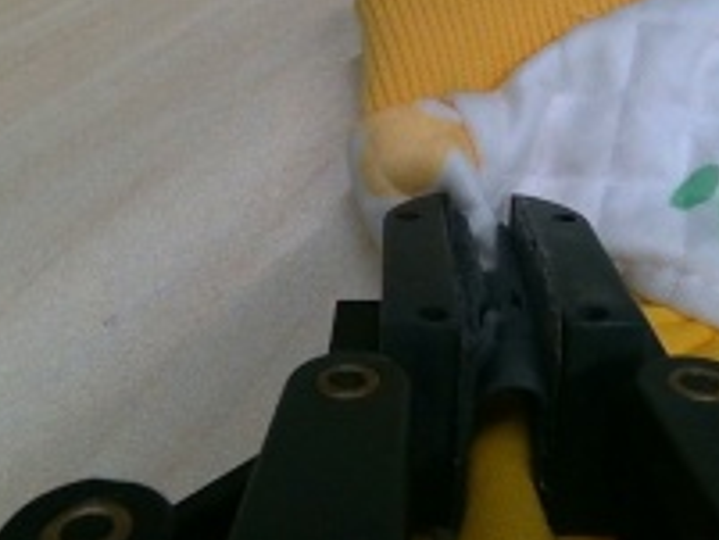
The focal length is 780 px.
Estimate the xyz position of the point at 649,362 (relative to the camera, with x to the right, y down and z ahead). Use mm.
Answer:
(27, 9, 71)

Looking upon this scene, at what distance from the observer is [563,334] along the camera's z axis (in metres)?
0.074

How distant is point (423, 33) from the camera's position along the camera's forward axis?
105 mm

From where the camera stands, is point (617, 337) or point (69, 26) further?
point (69, 26)

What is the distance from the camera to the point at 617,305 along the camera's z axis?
0.075 metres

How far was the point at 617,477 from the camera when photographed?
7.5 centimetres

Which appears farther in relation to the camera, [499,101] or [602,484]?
[499,101]

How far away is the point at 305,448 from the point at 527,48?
0.231 ft

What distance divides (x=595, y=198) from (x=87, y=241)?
0.072 meters

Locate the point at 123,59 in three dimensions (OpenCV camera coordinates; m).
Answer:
(-0.037, -0.033, 0.123)

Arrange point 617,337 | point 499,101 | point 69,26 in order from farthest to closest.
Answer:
point 69,26 > point 499,101 > point 617,337

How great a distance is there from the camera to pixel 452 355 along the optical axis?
0.246 feet

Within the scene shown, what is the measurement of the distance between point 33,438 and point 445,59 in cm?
7.5

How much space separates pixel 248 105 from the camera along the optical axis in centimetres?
12.2

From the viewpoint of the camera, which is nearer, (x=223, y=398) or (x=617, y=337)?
(x=617, y=337)

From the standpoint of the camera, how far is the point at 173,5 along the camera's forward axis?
4.97 inches

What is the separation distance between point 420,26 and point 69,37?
2.26 inches

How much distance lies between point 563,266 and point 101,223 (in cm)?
6.9

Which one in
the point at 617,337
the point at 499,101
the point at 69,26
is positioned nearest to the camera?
the point at 617,337

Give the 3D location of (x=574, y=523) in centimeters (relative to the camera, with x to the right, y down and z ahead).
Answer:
(2.2, 2.5, 7.8)

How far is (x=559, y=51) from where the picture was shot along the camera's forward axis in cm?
10.5

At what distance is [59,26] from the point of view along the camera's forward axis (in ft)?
0.407

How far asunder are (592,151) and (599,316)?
0.032 m
